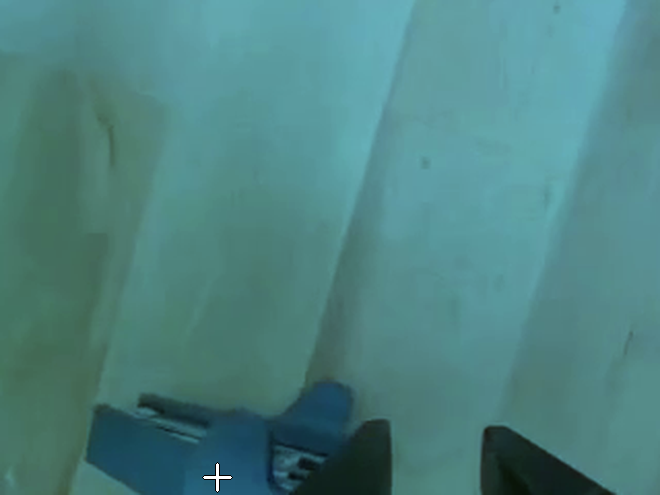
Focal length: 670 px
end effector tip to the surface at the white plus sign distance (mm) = 40
